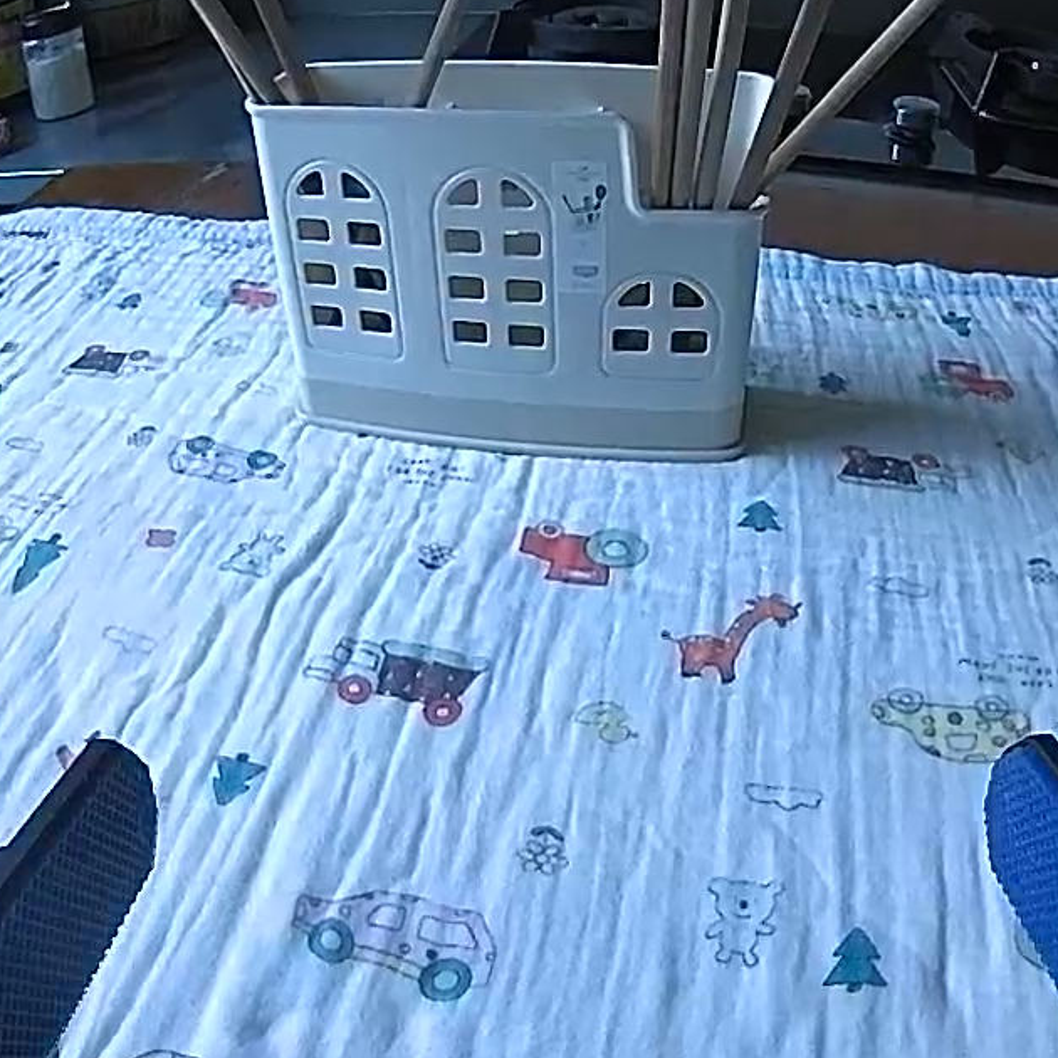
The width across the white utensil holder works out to 18.5 centimeters.
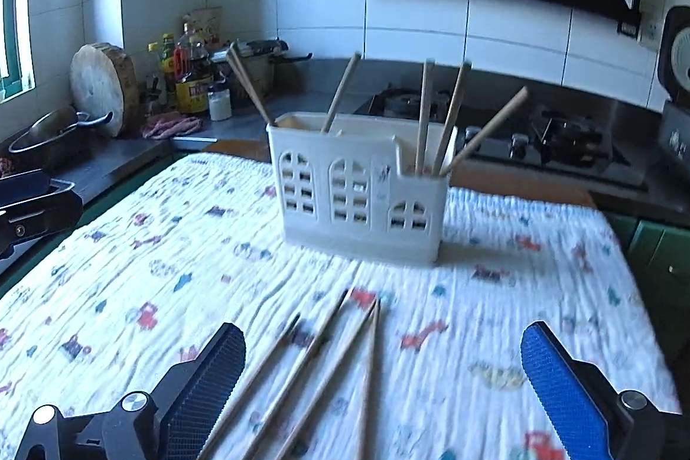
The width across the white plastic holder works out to 18.6 centimeters.
